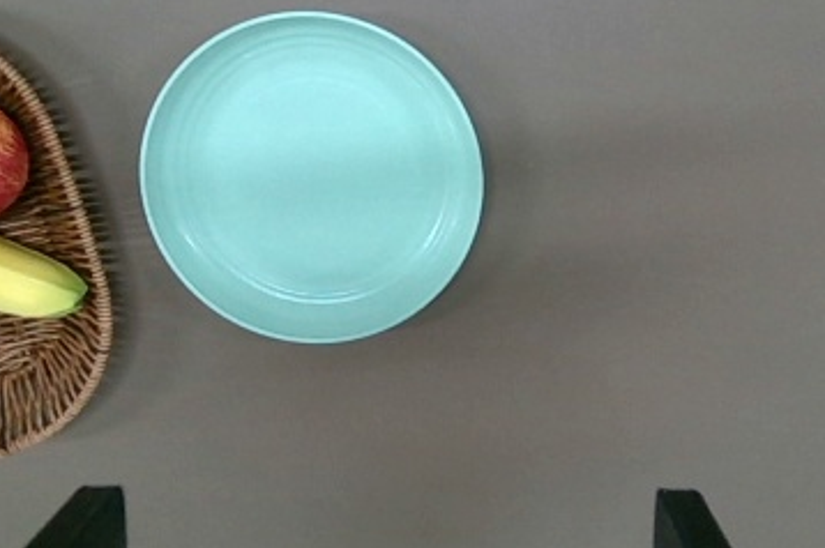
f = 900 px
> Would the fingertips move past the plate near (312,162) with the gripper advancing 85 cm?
Yes
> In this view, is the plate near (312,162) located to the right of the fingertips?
No
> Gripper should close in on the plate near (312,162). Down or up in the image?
Up
